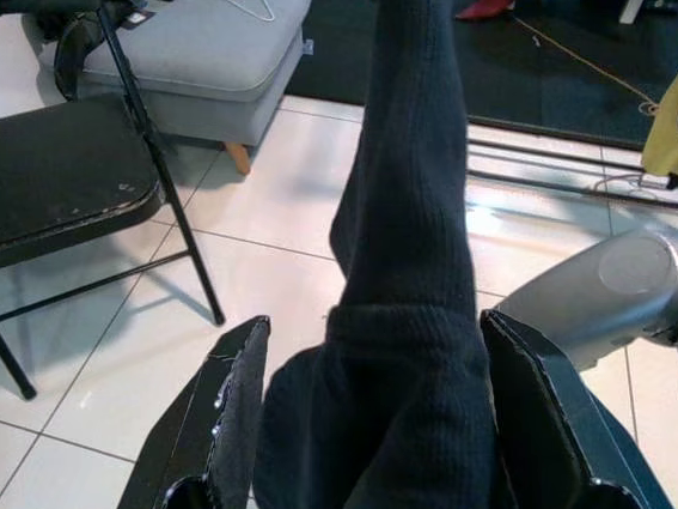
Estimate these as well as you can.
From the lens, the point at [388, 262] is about 10.0 centimeters away.
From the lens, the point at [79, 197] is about 72.8 centimeters away.
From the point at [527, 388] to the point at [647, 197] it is 143.0 centimeters.
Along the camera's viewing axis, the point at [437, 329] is 8.6 centimeters out.
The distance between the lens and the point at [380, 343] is 8.9 centimeters.
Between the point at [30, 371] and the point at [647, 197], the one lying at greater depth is the point at [647, 197].
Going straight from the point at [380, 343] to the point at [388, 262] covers 1.9 centimeters.
